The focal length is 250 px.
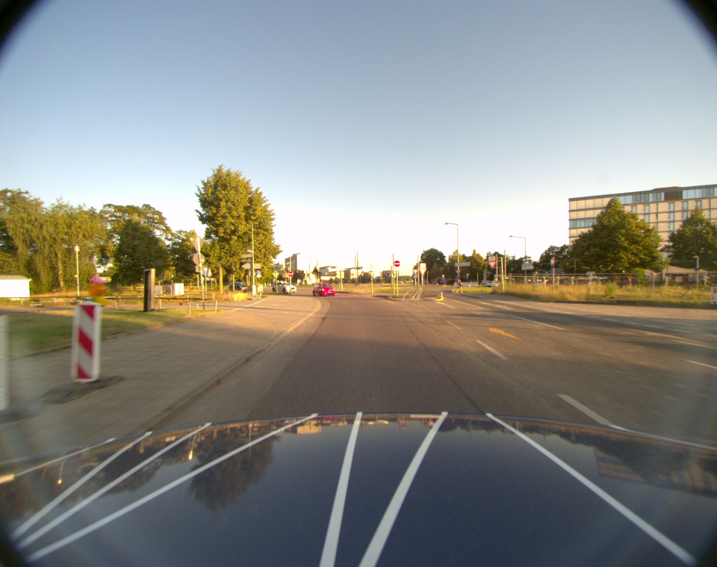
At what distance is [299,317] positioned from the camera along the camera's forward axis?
1174cm

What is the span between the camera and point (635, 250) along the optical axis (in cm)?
3836

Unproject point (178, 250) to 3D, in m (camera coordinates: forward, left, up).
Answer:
(44.21, 31.96, 6.34)

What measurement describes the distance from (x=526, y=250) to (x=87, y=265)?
66157 mm

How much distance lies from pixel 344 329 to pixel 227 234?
1848cm

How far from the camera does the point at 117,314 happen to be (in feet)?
39.9

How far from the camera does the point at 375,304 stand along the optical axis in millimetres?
17303

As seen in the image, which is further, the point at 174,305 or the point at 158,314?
the point at 174,305

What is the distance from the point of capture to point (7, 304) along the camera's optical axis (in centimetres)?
2048

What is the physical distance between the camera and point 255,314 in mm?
12710

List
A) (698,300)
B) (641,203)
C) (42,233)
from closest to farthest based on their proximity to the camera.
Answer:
(698,300)
(42,233)
(641,203)

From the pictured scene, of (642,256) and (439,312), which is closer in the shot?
(439,312)

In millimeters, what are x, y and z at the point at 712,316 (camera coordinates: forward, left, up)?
(11822, -16557, -1397)

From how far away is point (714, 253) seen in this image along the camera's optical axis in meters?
37.7

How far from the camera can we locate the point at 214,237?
2425 centimetres

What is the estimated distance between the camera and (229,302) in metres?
20.6

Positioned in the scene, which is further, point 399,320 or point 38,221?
point 38,221

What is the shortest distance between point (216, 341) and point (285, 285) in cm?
3094

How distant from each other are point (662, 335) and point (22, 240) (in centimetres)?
4882

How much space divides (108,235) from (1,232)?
11150 millimetres

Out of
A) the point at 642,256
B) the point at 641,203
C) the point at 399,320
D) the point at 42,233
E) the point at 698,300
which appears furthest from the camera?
the point at 641,203

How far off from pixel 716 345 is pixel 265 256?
1526 inches

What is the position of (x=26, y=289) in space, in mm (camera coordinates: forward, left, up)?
(24337, 32207, -323)
